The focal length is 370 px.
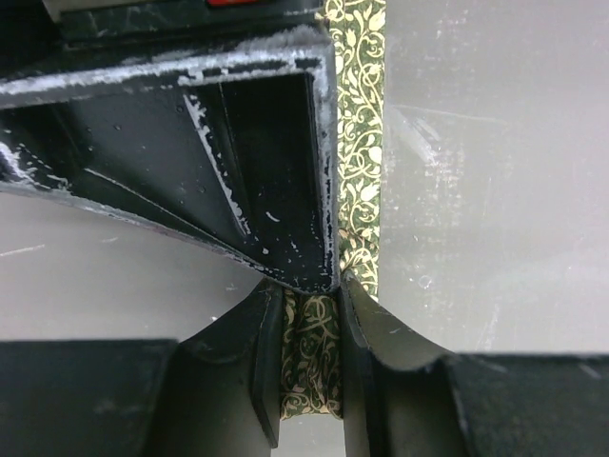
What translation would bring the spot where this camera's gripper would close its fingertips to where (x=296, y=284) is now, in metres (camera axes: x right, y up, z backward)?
(-0.005, 0.002, 0.035)

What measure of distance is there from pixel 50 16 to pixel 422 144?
0.118 m

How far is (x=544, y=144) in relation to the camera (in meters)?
0.141

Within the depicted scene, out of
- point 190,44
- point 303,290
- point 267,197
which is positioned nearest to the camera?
point 190,44

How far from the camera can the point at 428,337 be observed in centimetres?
16.1

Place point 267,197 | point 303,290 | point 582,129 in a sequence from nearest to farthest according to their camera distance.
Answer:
point 267,197 < point 303,290 < point 582,129

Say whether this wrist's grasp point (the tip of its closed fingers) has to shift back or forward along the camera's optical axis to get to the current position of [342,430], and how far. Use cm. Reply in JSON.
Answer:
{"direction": "forward", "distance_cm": 2.5}

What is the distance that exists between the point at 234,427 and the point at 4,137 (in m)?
0.069

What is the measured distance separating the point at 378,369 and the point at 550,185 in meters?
0.127

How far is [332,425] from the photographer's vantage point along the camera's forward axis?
0.174 meters

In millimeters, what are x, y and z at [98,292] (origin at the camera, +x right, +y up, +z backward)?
(-92, -28, -160)

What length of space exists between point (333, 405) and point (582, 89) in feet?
0.479

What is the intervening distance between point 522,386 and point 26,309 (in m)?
0.196

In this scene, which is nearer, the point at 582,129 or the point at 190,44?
the point at 190,44

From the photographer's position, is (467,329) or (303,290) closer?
(303,290)

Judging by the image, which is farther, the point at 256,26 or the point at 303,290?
the point at 303,290

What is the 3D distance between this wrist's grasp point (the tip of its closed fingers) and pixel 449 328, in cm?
6.5

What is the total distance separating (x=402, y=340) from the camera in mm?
78

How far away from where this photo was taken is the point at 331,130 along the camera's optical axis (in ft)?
0.249

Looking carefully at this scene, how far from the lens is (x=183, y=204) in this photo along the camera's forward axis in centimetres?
9.2

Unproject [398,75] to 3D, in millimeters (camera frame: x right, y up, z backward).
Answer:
(33, 57, -136)

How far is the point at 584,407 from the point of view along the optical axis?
30mm

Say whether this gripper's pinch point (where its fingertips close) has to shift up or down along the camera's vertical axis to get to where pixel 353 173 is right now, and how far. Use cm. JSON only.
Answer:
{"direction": "up", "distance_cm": 4.0}

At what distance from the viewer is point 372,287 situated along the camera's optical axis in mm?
144

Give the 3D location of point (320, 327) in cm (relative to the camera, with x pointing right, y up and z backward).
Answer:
(0.4, -3.5, -13.0)

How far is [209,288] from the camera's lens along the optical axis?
159 millimetres

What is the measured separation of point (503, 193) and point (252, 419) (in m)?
0.126
